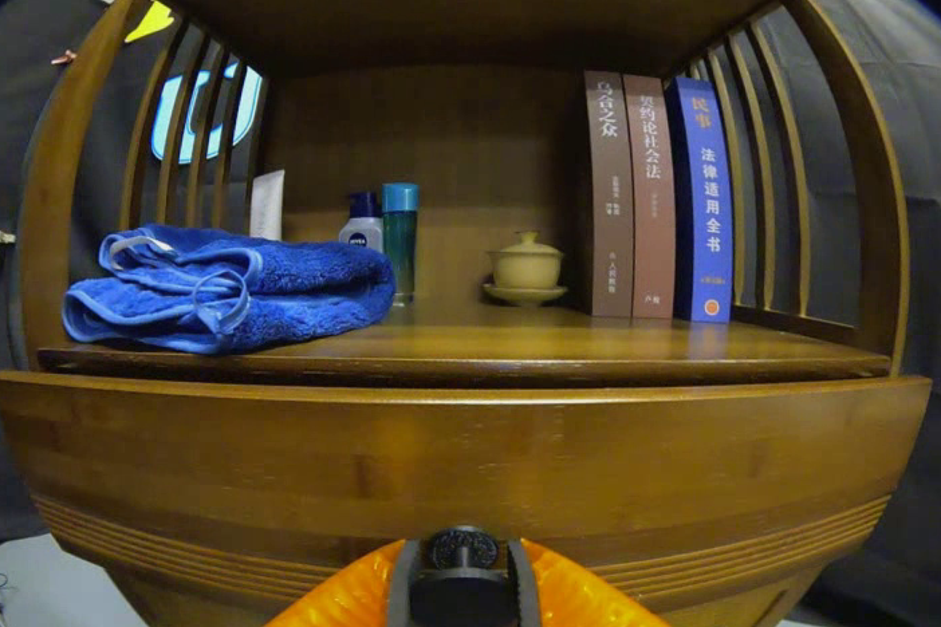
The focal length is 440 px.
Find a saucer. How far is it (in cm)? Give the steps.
Location: (526, 296)
Opposite edges: (488, 294), (559, 296)
Size in the image = sqrt((559 - 488)**2 + (296 - 294)**2) = 71 px
Physical size ~ 7.0 cm
Distance from the camera = focal length * physical size / size in the image = 440 * 7.0 / 71 = 43.4 cm
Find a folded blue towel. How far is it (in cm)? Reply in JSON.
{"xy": [221, 288], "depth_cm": 19.1}
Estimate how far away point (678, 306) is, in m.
0.351
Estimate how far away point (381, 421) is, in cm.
14.6
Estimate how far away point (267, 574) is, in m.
0.161
